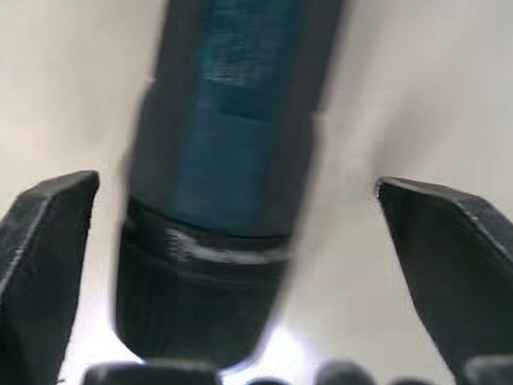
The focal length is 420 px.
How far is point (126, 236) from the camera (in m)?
0.088
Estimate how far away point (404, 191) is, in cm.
8.8
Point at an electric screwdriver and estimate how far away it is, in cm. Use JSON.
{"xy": [225, 133], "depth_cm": 7.6}
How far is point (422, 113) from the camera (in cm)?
9.9
